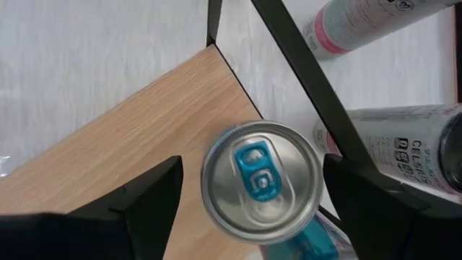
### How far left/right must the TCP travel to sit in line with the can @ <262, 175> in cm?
0.3 centimetres to the right

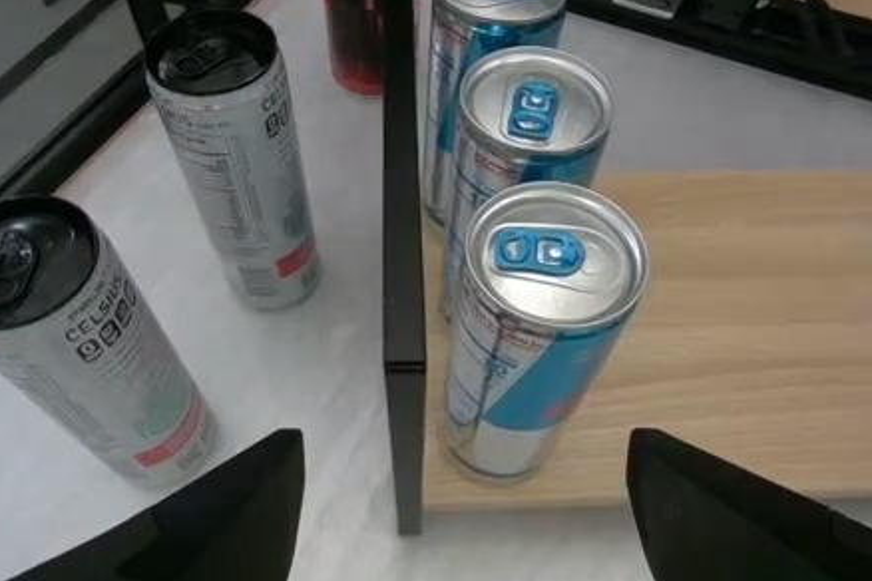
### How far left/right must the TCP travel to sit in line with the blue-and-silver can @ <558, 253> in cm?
3.4 centimetres to the right

